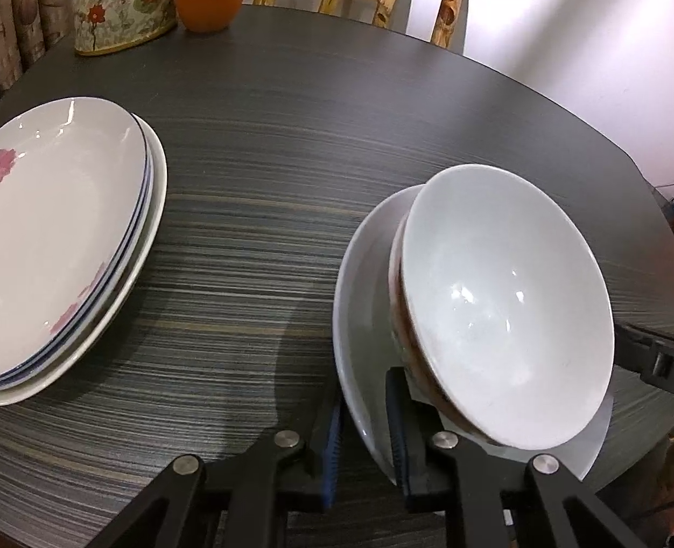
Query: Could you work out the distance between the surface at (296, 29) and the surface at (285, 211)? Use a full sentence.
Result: Measured point to point, the surface at (296, 29) and the surface at (285, 211) are 11.7in apart.
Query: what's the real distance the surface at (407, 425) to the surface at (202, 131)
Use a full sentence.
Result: The 3D distance between the surface at (407, 425) and the surface at (202, 131) comes to 8.7in.
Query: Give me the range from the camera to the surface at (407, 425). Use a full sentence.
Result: The picture puts the surface at (407, 425) at a depth of 3.3in.
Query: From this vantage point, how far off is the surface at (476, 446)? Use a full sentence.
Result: The picture puts the surface at (476, 446) at a depth of 2.8in.
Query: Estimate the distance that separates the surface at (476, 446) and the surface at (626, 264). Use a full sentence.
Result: The vector from the surface at (476, 446) to the surface at (626, 264) has a length of 14.9in.
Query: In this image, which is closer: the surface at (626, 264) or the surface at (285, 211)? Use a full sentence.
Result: Between the surface at (626, 264) and the surface at (285, 211), the lens is nearest to the surface at (285, 211).
